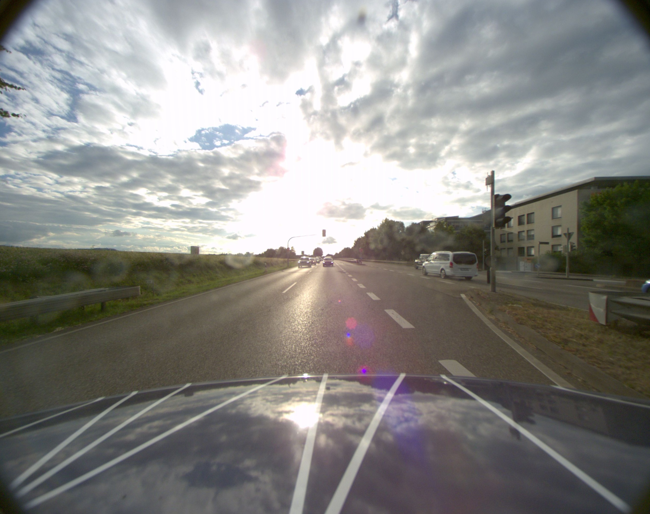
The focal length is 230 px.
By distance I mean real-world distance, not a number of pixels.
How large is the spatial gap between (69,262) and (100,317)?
5.82 metres

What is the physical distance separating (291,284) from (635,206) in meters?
44.8

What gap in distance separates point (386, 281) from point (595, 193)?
42056mm

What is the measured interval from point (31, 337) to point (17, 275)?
5407 millimetres

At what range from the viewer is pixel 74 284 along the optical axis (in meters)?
9.53

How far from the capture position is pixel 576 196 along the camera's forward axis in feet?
124

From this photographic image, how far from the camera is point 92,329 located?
5719mm

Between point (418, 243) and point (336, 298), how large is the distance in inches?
1651

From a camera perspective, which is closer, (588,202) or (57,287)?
(57,287)

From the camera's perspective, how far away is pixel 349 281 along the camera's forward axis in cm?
1482

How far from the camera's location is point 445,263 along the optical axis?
15444mm

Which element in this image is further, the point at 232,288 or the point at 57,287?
the point at 232,288

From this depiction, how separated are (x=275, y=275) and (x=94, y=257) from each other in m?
12.0

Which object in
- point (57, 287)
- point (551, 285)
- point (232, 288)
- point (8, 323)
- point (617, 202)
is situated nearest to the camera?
point (8, 323)

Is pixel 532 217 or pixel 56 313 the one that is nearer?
pixel 56 313

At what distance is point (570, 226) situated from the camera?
38.7 meters

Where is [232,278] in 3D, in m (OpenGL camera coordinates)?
(-8.46, -1.67, -20.50)

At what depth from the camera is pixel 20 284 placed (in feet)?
26.2

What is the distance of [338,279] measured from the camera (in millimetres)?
16533

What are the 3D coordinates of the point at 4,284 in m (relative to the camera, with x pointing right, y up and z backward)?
(-10.90, -0.84, -7.74)

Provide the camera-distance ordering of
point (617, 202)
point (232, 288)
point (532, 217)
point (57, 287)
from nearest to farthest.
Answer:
point (57, 287), point (232, 288), point (617, 202), point (532, 217)

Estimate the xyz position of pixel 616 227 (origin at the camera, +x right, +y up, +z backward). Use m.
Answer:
(38.88, 4.25, -30.58)

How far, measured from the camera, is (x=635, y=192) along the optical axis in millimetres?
30837
